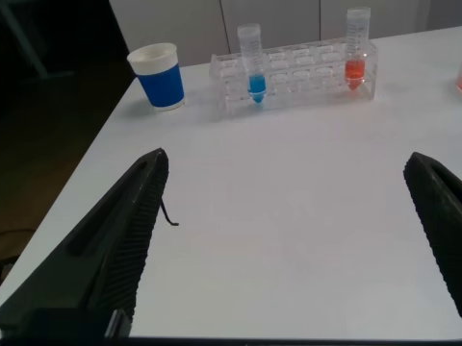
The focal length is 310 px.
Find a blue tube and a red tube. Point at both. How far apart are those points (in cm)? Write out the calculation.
Blue tube: at (255, 65), depth ≈ 45.4 cm
Red tube: at (357, 48), depth ≈ 43.1 cm
Offset across the image ≈ 14.3 cm
Depth offset = 45.4 − 43.1 = 2.3 cm
Straight-line distance = √(offset across the image² + depth offset²) = √(14.3² + 2.3²) = 14.5 cm
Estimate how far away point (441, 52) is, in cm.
55.4
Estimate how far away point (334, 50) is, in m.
0.471
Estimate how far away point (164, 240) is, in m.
0.317
